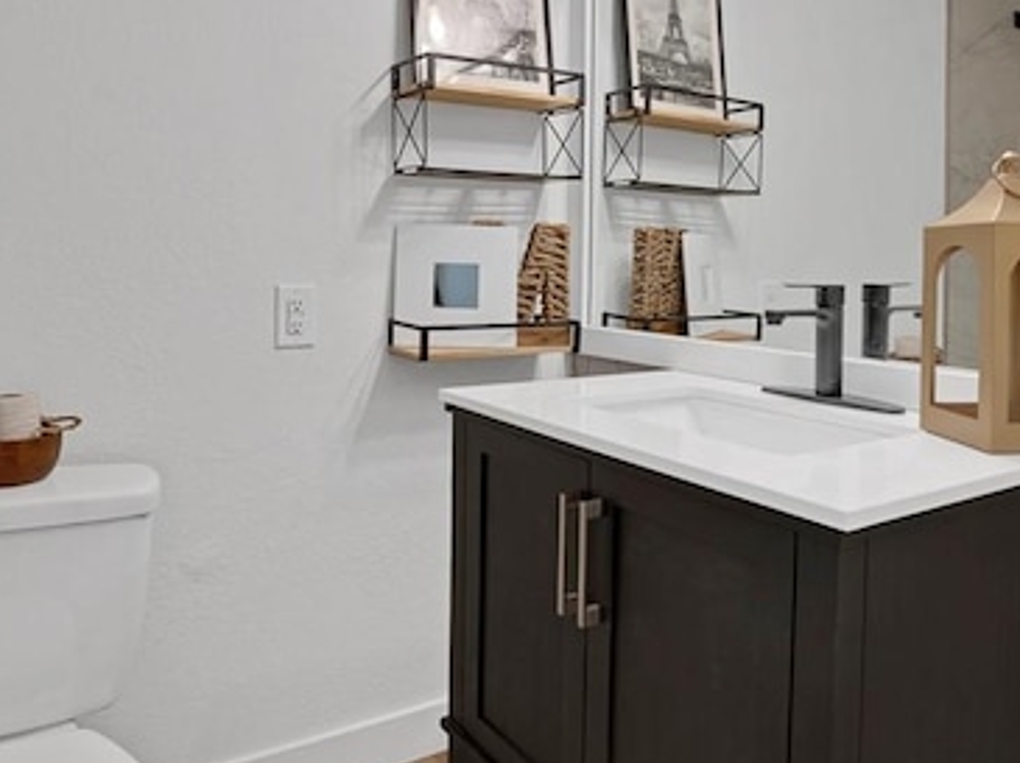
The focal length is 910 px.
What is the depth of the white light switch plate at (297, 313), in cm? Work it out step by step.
Endpoints: (295, 284), (293, 350)
Physical size ≈ 13.4 cm
Size in pixels = √((295 − 293)² + (350 − 284)²) = 66 px
Depth = focal length × physical size ÷ size in pixels = 910 × 13.4 ÷ 66 = 184.8 cm
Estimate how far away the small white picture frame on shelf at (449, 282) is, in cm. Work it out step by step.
Endpoints: (390, 290), (517, 290)
Physical size ≈ 27.8 cm
Size in pixels = 517 − 390 = 127 px
Depth = focal length × physical size ÷ size in pixels = 910 × 27.8 ÷ 127 = 199.2 cm
